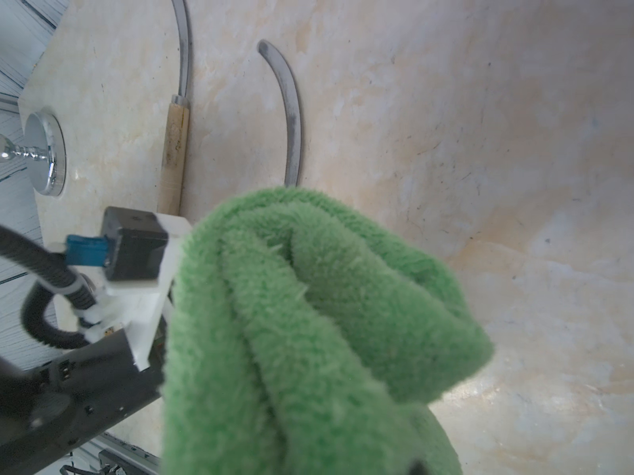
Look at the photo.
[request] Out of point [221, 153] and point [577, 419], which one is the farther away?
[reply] point [221, 153]
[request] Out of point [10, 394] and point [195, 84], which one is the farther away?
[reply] point [195, 84]
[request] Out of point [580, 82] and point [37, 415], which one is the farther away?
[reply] point [580, 82]
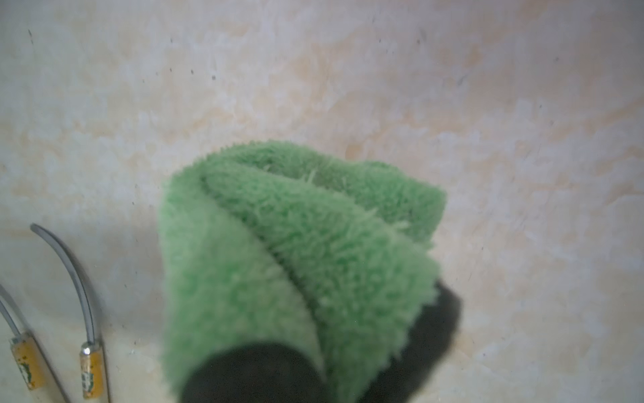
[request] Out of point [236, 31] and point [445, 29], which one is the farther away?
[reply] point [236, 31]
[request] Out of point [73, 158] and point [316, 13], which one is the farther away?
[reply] point [73, 158]
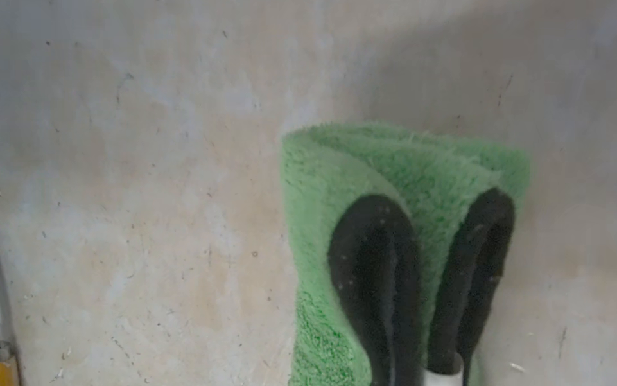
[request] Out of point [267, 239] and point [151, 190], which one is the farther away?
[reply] point [151, 190]
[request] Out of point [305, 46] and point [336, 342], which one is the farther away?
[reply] point [305, 46]
